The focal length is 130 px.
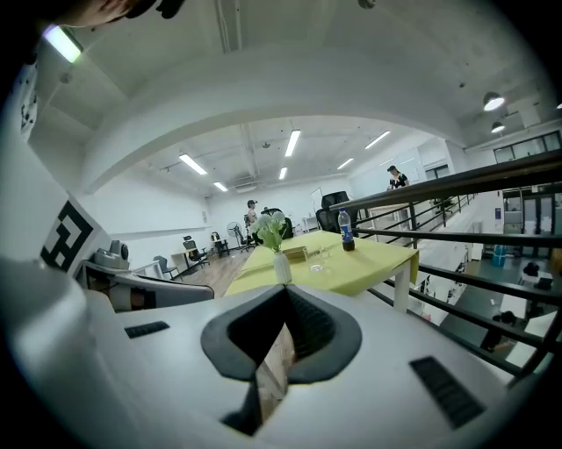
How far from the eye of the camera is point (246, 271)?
0.70m

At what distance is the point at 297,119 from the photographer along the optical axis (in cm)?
297.7

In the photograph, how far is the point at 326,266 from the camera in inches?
21.71

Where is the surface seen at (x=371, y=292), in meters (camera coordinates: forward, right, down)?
(0.887, 0.719, 0.587)

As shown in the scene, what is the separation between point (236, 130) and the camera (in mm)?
2904

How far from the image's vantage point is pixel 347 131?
3.65 meters

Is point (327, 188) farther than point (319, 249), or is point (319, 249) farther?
point (327, 188)

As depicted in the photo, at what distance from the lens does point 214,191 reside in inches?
228.39

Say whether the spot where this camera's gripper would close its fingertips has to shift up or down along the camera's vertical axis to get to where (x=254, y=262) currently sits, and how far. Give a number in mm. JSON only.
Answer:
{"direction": "down", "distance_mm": 229}

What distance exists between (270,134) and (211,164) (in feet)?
7.58

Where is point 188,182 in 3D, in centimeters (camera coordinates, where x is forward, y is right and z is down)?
(451.7, -382.8, -153.0)

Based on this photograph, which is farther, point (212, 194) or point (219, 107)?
point (212, 194)

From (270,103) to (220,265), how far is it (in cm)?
444.7

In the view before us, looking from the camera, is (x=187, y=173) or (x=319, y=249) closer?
(x=319, y=249)

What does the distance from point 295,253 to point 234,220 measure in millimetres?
5577

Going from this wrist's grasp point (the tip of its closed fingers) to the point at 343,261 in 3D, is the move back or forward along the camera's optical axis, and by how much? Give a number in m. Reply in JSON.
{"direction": "forward", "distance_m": 0.439}

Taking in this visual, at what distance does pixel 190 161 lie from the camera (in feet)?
8.71

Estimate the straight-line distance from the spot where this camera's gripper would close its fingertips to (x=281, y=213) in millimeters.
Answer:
436

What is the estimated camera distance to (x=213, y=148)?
333.9 centimetres

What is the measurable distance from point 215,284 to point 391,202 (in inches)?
127.52

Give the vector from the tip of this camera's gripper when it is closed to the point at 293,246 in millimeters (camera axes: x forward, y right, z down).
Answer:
(984, 89, 164)

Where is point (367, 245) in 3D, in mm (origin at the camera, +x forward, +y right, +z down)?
(650, 458, 133)

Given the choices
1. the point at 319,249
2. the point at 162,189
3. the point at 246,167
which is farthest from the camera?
the point at 246,167

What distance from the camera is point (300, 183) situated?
5837 millimetres

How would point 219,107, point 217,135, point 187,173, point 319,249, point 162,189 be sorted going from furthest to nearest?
point 187,173
point 162,189
point 217,135
point 219,107
point 319,249

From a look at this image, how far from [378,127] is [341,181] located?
9.664 ft

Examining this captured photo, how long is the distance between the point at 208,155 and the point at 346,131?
4514 millimetres
